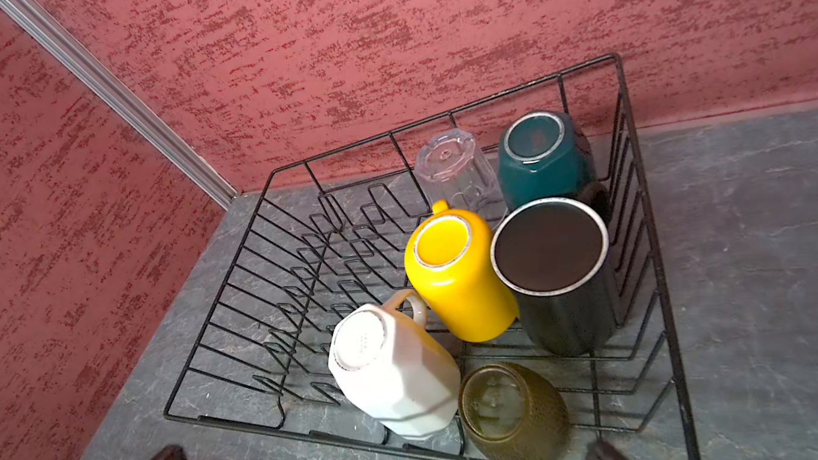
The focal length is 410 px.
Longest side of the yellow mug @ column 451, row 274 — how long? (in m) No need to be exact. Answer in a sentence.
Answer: From one end to the other, the yellow mug @ column 451, row 274 is roughly 0.12 meters.
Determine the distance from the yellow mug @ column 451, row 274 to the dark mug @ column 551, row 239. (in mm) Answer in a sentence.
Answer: The estimated distance from the dark mug @ column 551, row 239 to the yellow mug @ column 451, row 274 is 77 millimeters.
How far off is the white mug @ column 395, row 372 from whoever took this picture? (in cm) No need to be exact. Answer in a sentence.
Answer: The camera sees the white mug @ column 395, row 372 at a depth of 29 centimeters.
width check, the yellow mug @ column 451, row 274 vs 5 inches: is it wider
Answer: No.
